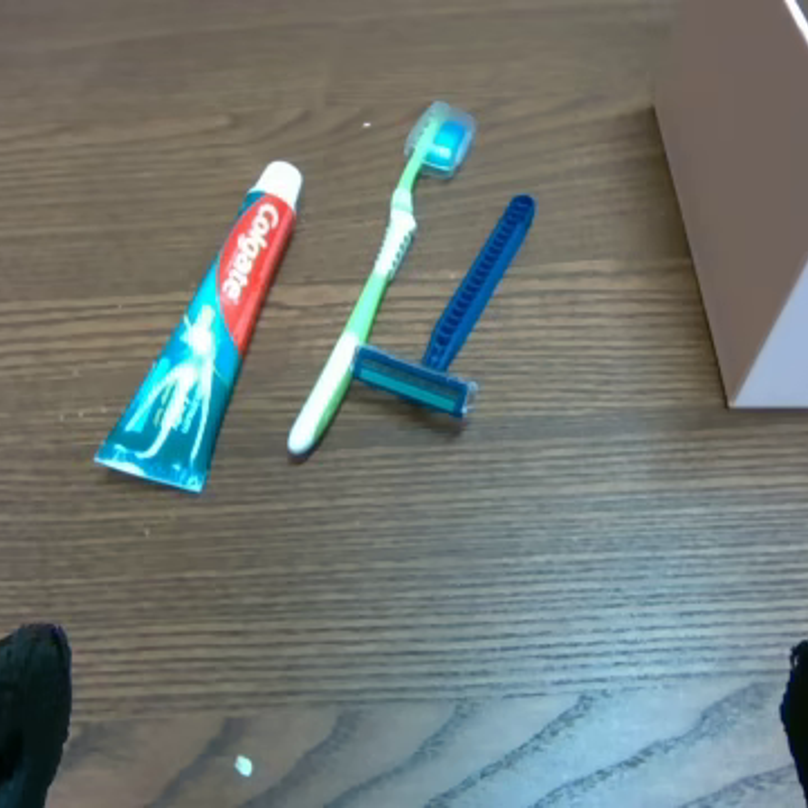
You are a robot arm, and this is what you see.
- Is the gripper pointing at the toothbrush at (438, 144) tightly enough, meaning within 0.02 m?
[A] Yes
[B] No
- B
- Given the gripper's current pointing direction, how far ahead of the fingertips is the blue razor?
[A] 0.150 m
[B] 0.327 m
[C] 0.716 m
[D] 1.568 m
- A
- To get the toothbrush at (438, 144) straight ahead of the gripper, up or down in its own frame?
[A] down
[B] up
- B
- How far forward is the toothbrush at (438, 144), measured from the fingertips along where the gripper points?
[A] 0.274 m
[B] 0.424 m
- A
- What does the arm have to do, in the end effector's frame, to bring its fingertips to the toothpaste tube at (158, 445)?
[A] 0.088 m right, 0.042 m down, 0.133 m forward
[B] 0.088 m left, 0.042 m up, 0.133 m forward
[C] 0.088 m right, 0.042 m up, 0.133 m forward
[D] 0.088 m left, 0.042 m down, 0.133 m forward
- D
